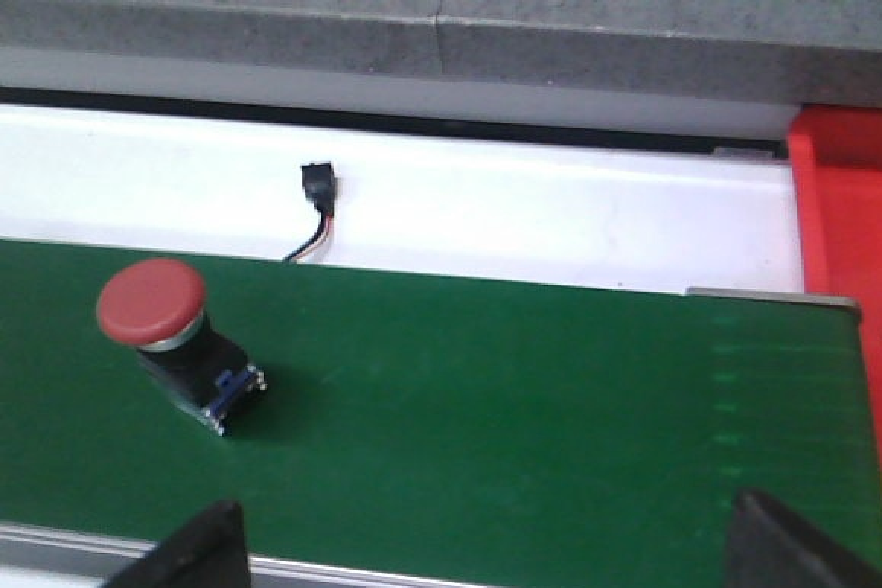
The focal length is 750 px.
Input: If you cut the photo in half but wanted to keep the red button at 154,297, which half would you throw away, right or left?
Output: Right
Input: A crop window starts centred on the image; to move it farther from the red button at 154,297, should it slide left or right?
Output: Right
